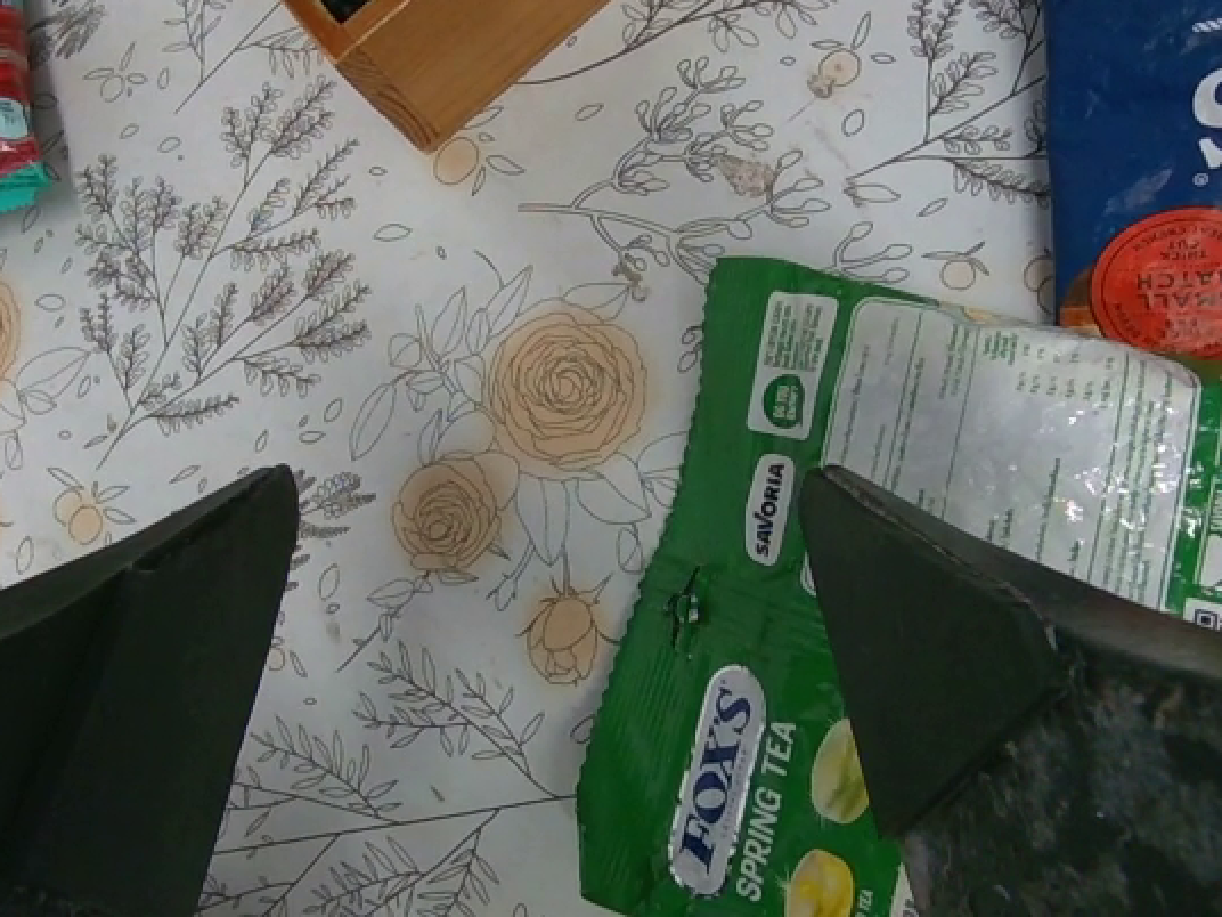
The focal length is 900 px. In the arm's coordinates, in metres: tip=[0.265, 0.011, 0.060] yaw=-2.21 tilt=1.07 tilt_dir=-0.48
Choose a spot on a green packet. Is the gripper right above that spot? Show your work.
Green packet: pixel (1109, 461)
Where the gripper would land: (620, 503)
Gap right in the picture ≈ 0.091 m
Gap up in the picture ≈ 0.005 m
Picture right, in the arm's axes = (cos(yaw), sin(yaw)) = (cos(-2.21), sin(-2.21)) = (-0.597, -0.803)
Picture up, in the arm's axes = (-sin(yaw), cos(yaw)) = (0.803, -0.597)
Move = gap right · picture right + gap up · picture up = 0.091 · (-0.597, -0.803) + 0.005 · (0.803, -0.597) = (-0.050, -0.076) m
Target = tip + move = (0.265, 0.011) + (-0.050, -0.076) = (0.215, -0.065) m
Length of the move = √((-0.050)² + (-0.076)²) = 0.091 m
Lined up (within 0.02 m)? 0.091 ≥ 0.02, so no
